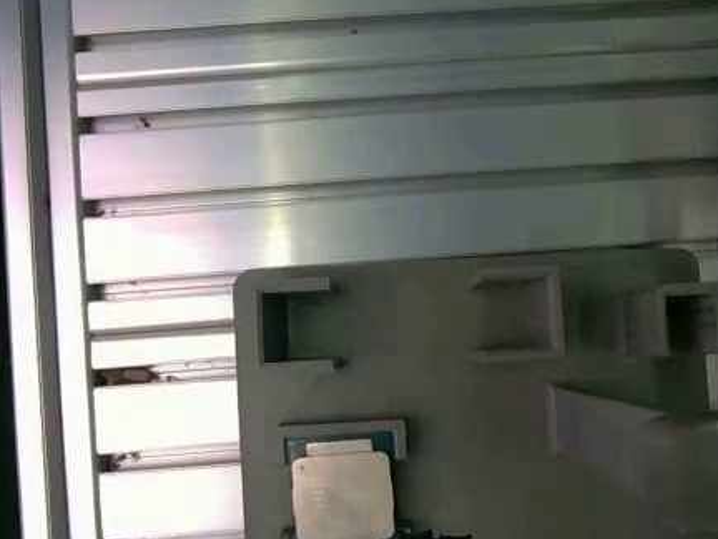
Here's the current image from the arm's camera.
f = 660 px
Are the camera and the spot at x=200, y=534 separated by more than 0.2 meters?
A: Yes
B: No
A

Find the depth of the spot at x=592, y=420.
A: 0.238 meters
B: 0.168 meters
A

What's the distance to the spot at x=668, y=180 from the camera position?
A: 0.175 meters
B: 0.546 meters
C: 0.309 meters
C

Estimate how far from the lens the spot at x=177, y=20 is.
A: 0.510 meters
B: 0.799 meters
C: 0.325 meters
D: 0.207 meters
C

